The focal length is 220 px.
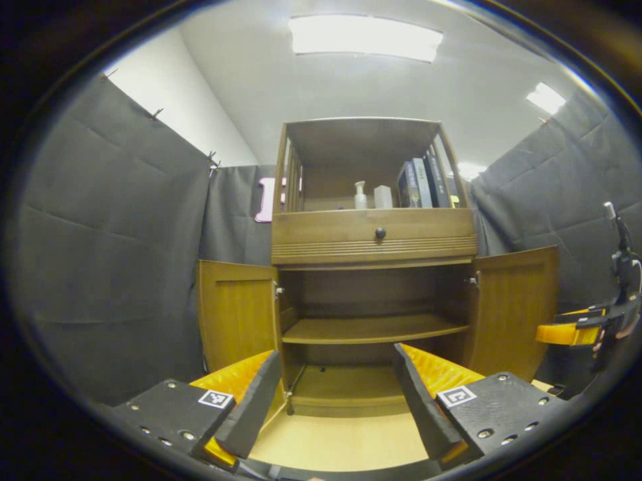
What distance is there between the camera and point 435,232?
241 millimetres

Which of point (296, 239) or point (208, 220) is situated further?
point (208, 220)

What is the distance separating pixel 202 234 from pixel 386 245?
553 mm

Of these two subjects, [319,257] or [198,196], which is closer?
[319,257]

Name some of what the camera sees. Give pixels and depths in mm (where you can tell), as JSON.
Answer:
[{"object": "light wooden floor board", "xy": [342, 441]}, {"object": "shoe cabinet", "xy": [375, 244], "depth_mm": 249}, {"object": "small bottle", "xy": [360, 195]}]

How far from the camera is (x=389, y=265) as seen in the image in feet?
0.81

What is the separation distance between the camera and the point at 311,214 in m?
0.27

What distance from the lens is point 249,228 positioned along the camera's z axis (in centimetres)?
56.3

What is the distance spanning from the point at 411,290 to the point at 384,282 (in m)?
0.07

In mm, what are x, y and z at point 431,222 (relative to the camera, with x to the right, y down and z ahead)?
(140, -27, 244)

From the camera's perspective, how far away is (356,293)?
0.48 metres

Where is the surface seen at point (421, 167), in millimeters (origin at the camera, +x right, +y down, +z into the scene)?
(176, -149, 329)

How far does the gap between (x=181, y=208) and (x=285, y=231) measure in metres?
0.43

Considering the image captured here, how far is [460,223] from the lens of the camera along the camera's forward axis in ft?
0.78

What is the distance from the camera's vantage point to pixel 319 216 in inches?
10.39

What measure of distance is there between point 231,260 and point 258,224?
0.14m

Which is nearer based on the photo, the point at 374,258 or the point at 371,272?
the point at 374,258

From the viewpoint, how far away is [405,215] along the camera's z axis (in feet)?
0.82
